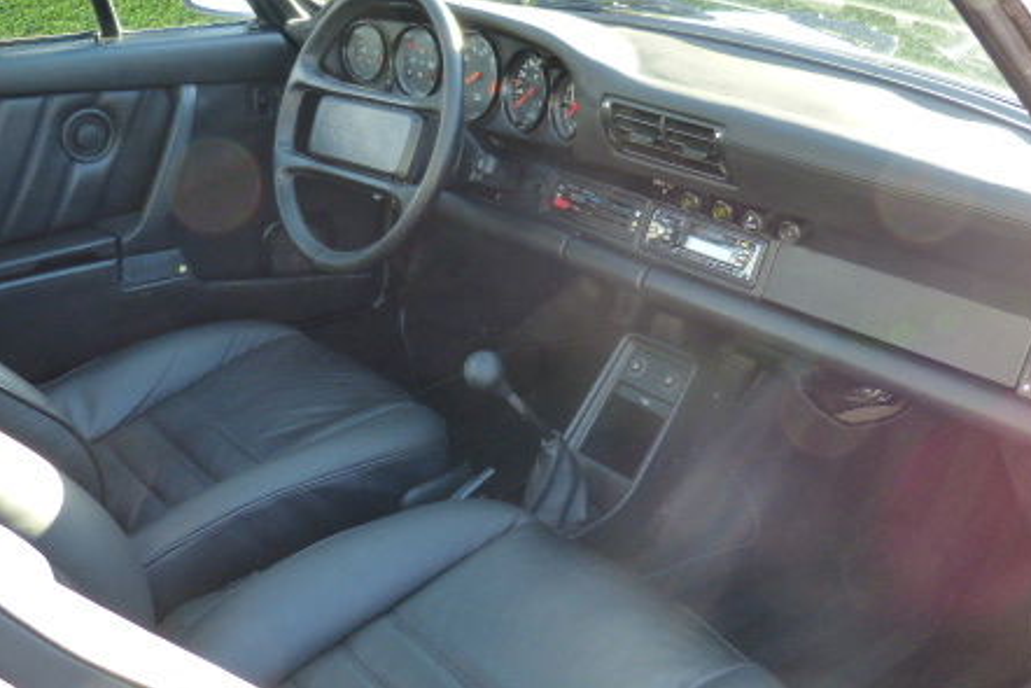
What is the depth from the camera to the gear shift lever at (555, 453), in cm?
151.3
